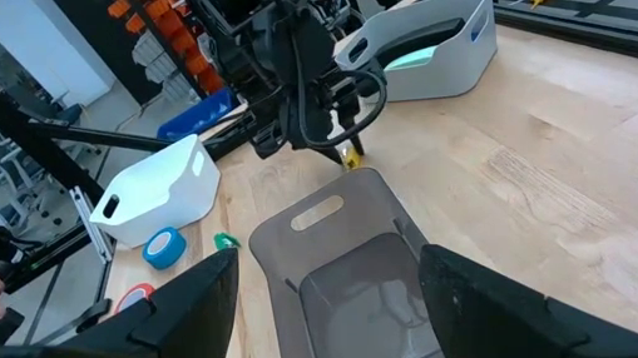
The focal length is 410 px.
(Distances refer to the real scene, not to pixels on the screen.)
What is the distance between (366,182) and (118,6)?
2.586 metres

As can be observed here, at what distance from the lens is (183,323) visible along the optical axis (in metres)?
0.064

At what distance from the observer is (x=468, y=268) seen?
3.55 inches

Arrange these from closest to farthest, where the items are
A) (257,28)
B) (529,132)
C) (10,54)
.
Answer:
(257,28) → (529,132) → (10,54)

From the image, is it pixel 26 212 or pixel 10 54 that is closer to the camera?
pixel 26 212

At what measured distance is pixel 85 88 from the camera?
15.282 ft

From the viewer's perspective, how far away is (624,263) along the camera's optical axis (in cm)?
29.7

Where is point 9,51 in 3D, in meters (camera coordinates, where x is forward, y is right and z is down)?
(4.321, -3.481, -1.433)

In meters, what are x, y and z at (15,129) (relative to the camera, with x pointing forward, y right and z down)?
(0.624, -0.495, -0.081)

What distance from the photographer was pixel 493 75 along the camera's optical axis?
21.24 inches

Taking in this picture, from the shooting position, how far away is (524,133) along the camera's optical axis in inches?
17.23

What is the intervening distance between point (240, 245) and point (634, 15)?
2.173 metres

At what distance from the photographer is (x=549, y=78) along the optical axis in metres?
0.484

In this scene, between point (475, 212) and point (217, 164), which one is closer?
point (475, 212)

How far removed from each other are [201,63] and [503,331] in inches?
107.95

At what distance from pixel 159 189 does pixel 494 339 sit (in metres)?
0.685

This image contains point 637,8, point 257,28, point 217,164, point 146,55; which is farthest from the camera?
point 146,55

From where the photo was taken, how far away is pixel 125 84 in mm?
4430

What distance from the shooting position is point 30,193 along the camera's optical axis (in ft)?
11.456

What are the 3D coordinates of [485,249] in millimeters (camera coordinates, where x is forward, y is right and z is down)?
(357, 142, 61)

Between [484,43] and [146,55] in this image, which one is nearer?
[484,43]

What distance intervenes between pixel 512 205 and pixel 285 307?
0.745 ft

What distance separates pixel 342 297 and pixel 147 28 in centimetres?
256.3
